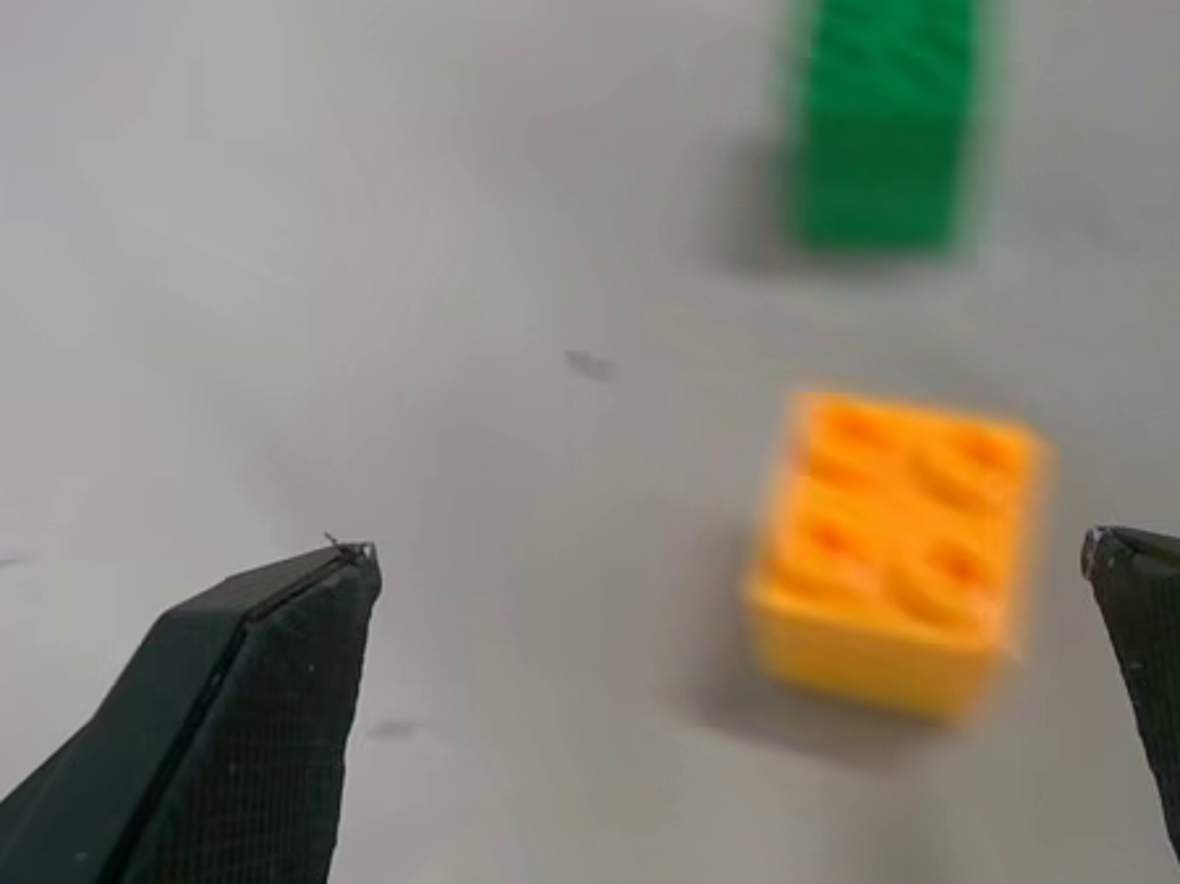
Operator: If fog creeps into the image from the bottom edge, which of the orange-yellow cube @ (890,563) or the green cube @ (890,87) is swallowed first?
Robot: the orange-yellow cube
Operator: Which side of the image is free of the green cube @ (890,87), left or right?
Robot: left
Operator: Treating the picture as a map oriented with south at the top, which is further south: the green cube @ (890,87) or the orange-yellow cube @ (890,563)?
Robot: the green cube
